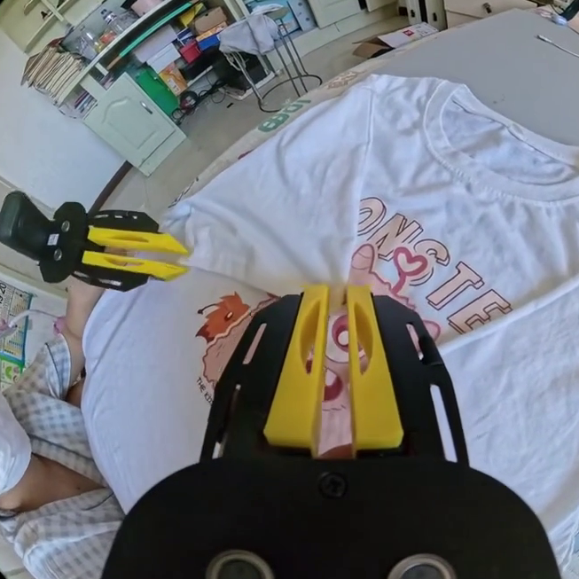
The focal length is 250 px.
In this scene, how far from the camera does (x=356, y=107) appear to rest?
0.885 feet

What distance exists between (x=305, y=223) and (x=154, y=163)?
225.0 centimetres

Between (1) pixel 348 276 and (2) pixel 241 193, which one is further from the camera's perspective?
(2) pixel 241 193

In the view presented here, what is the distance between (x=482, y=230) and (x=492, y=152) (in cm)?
10.6

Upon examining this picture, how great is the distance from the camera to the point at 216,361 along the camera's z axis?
25.5 centimetres

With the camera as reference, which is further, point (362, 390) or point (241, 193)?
point (241, 193)

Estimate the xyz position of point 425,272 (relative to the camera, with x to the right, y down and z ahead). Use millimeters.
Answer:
(113, -15, 188)

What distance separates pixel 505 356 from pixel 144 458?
42.2cm

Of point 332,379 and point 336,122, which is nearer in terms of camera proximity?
point 332,379

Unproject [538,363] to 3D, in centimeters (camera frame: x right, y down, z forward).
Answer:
(18.7, 5.8, 12.1)

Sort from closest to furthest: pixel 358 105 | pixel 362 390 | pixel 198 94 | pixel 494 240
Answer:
pixel 362 390 → pixel 494 240 → pixel 358 105 → pixel 198 94

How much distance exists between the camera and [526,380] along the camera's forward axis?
123 millimetres

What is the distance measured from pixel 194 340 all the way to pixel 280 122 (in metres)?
0.363

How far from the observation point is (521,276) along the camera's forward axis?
147 mm

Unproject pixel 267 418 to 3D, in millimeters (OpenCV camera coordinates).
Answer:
(-7, 36, 65)

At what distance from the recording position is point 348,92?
11.04 inches

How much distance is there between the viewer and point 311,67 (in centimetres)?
149.0

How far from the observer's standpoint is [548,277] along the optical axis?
0.439ft

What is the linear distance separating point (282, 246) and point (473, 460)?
25.8 cm

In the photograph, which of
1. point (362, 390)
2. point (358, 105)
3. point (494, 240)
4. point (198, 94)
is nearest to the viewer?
point (362, 390)

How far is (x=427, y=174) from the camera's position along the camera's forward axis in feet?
0.692

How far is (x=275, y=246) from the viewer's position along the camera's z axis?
0.258 meters

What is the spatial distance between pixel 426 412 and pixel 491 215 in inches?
8.31
